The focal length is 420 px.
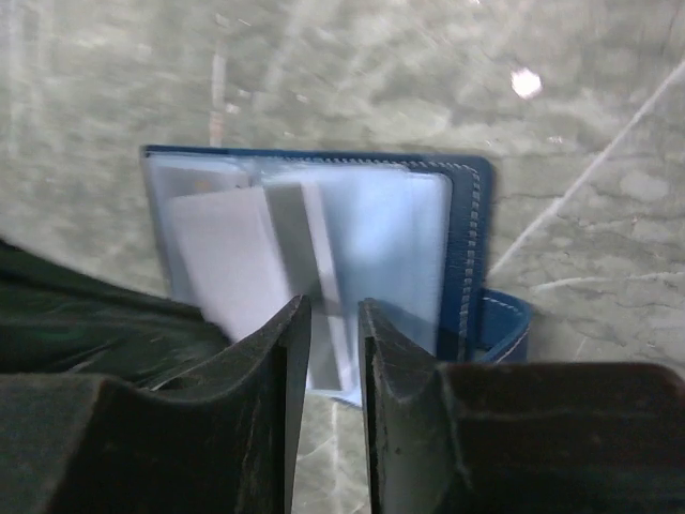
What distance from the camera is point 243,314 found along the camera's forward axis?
176mm

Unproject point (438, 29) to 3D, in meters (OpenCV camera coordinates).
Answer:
(0.025, -0.065, 0.120)

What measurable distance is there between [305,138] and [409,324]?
0.252 feet

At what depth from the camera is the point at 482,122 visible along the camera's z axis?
0.396ft

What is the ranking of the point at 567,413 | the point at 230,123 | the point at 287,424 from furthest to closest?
the point at 230,123, the point at 287,424, the point at 567,413

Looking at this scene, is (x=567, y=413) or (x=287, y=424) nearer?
(x=567, y=413)

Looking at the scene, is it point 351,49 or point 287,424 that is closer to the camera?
point 287,424

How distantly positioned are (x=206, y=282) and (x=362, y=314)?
3.52 inches

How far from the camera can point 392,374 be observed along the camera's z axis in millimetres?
78

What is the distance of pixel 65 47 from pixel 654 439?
0.286 metres

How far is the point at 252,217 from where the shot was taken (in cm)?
16.2

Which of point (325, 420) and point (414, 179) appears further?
point (325, 420)

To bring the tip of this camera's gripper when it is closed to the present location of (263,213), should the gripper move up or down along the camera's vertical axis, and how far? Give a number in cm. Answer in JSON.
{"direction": "up", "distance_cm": 3.2}

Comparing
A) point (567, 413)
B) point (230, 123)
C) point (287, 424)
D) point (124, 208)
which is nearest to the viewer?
point (567, 413)

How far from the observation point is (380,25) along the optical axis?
12.9cm

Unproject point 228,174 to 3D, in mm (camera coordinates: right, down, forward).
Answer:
(-50, -33, 172)

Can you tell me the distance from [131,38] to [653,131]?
0.209 meters

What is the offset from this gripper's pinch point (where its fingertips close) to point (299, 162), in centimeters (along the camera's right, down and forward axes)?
(-1.6, -5.1, 0.6)

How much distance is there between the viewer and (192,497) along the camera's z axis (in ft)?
0.159

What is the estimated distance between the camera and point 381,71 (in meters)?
0.133

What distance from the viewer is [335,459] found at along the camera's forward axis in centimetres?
19.3

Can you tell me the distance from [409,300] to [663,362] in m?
0.072

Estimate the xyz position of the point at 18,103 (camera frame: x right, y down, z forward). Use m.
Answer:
(-0.212, -0.096, 0.266)

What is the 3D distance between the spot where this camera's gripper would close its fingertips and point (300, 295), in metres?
0.016

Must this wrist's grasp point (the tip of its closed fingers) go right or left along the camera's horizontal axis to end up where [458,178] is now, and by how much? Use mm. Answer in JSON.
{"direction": "right", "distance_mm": 36}

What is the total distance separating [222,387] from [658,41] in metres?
0.119

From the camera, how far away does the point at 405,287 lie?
0.464 feet
